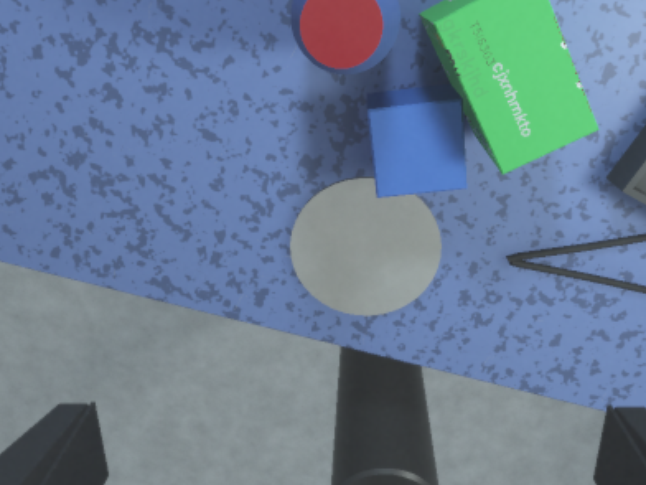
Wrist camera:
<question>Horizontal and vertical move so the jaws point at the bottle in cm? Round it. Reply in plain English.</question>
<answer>Shift 0 cm to the left and 6 cm up.</answer>
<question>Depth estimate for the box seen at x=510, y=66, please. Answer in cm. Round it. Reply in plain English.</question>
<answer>Its depth is about 28 cm.</answer>
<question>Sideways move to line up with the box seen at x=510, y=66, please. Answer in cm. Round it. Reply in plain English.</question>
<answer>That's 8 cm to the right.</answer>
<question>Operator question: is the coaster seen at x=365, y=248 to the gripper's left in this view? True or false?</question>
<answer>False</answer>
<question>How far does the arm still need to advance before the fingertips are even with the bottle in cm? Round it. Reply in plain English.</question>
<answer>About 15 cm, forward only.</answer>
